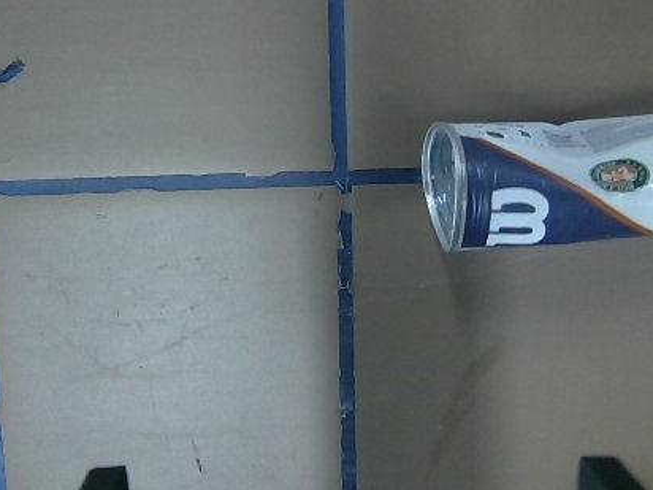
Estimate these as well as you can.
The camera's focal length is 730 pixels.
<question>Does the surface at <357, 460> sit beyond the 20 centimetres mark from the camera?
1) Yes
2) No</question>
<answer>1</answer>
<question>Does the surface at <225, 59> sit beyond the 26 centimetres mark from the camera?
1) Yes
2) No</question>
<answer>1</answer>
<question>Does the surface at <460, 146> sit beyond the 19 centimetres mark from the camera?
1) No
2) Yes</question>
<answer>2</answer>
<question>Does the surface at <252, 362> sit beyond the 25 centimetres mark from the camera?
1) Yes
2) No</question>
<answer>1</answer>
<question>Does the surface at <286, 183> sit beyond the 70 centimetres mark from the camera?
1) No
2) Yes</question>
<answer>1</answer>
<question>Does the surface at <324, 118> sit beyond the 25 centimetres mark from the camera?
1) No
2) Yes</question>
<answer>2</answer>
